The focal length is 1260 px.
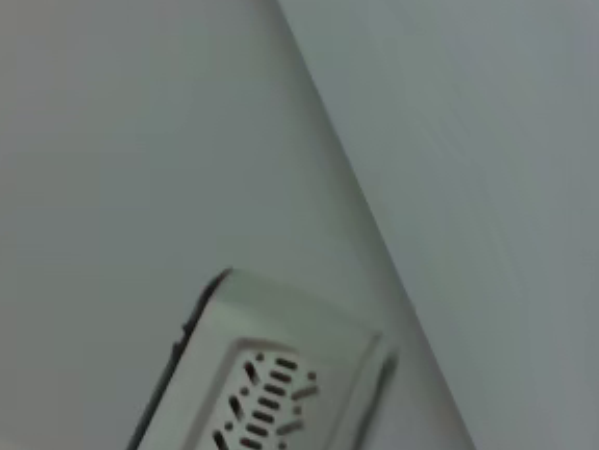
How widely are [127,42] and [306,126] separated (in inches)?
5.33

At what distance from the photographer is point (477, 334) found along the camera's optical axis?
2.674 ft

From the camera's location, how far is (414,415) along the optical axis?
85.7 centimetres

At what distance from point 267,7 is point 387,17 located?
0.114 m

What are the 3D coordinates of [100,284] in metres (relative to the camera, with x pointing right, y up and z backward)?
(-0.132, -0.039, -0.834)

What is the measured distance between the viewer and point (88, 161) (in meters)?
0.849

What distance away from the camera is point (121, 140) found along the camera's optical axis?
0.856 meters

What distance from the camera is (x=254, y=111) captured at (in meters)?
0.877

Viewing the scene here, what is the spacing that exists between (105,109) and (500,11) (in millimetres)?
284

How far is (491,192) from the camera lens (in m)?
0.768

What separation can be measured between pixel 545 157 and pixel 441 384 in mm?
208

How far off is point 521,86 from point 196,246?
25.2 cm

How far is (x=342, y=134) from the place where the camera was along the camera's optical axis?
0.887 meters

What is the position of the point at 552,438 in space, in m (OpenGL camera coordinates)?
(0.157, -0.132, -0.779)

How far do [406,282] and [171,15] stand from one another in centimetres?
24.6

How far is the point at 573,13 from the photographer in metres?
0.678

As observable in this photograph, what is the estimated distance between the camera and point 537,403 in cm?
78.2

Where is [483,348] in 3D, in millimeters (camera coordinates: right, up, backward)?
(120, -80, -814)
